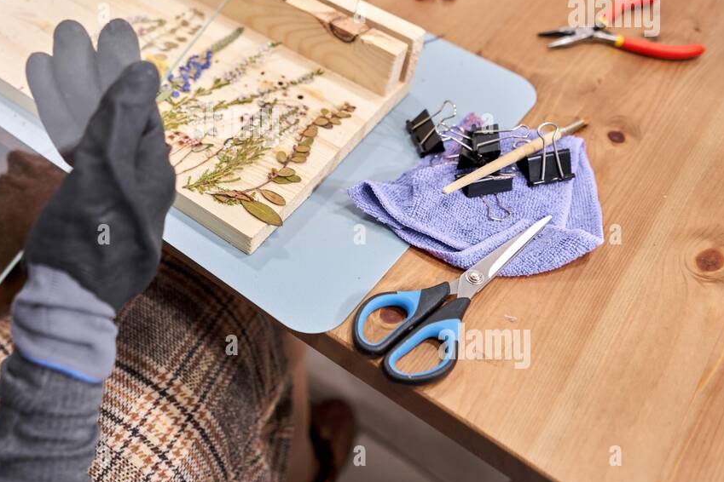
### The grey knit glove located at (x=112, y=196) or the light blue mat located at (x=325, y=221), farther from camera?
the light blue mat

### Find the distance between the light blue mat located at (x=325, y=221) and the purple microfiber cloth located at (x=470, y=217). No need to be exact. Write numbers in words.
ten centimetres

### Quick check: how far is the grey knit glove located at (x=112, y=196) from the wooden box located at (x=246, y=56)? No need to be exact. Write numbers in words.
twenty-seven centimetres

